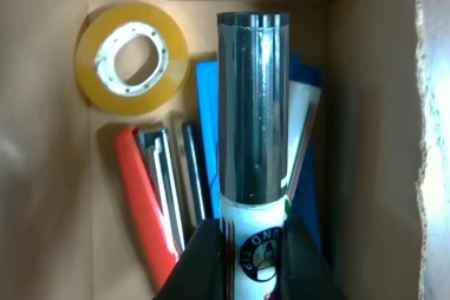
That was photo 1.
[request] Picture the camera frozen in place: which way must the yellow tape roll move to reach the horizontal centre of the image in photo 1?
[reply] right
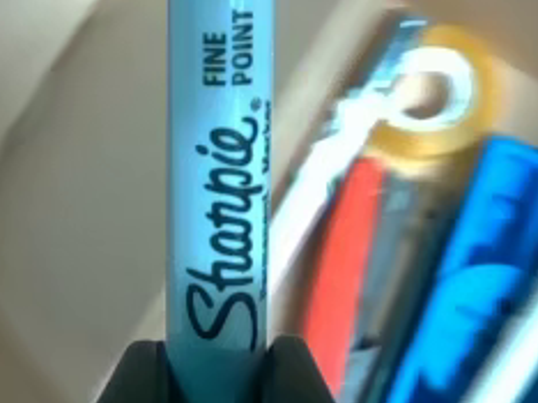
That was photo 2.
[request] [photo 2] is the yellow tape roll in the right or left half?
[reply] right
